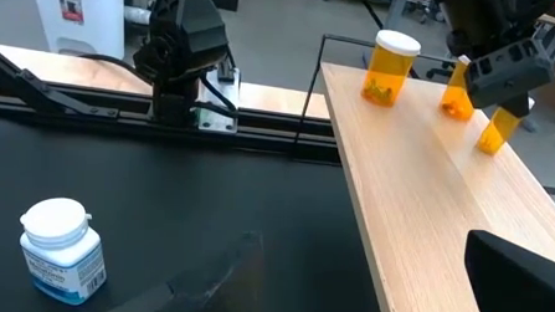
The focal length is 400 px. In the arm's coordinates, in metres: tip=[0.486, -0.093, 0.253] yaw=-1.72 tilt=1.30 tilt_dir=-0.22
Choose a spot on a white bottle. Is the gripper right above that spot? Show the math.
White bottle: at (58, 241)
Spot straight below the gripper: below the picture
Error right in the picture ≈ -0.170 m
Error up in the picture ≈ 0.129 m
Picture right, in the arm's axes = (cos(yaw), sin(yaw)) = (cos(-1.72), sin(-1.72)) = (-0.149, -0.989)
Picture up, in the arm's axes = (-sin(yaw), cos(yaw)) = (0.989, -0.149)
Move = error right × picture right + error up × picture up = -0.170 × (-0.149, -0.989) + 0.129 × (0.989, -0.149) = (0.153, 0.149) m
New position = tip + move = (0.486, -0.093) + (0.153, 0.149) = (0.639, 0.056) m
Distance to move = √(0.153² + 0.149²) = 0.214 m
Lined up (within 0.02 m)? 0.214 ≥ 0.02, so no
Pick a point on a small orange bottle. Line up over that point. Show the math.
Small orange bottle: at (456, 105)
Spot straight below the gripper: below the picture
Error right in the picture ≈ 0.158 m
Error up in the picture ≈ 0.322 m
Picture right, in the arm's axes = (cos(yaw), sin(yaw)) = (cos(-1.72), sin(-1.72)) = (-0.149, -0.989)
Picture up, in the arm's axes = (-sin(yaw), cos(yaw)) = (0.989, -0.149)
Move = error right × picture right + error up × picture up = 0.158 × (-0.149, -0.989) + 0.322 × (0.989, -0.149) = (0.295, -0.204) m
New position = tip + move = (0.486, -0.093) + (0.295, -0.204) = (0.781, -0.297) m
Distance to move = √(0.295² + (-0.204)²) = 0.359 m
Lined up to begin with (within 0.02 m)? 0.359 ≥ 0.02, so no
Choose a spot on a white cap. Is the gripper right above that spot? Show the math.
White cap: at (392, 40)
Spot straight below the gripper: below the picture
Error right in the picture ≈ 0.066 m
Error up in the picture ≈ 0.319 m
Picture right, in the arm's axes = (cos(yaw), sin(yaw)) = (cos(-1.72), sin(-1.72)) = (-0.149, -0.989)
Picture up, in the arm's axes = (-sin(yaw), cos(yaw)) = (0.989, -0.149)
Move = error right × picture right + error up × picture up = 0.066 × (-0.149, -0.989) + 0.319 × (0.989, -0.149) = (0.306, -0.113) m
New position = tip + move = (0.486, -0.093) + (0.306, -0.113) = (0.792, -0.206) m
Distance to move = √(0.306² + (-0.113)²) = 0.326 m
Lined up (within 0.02 m)? 0.326 ≥ 0.02, so no
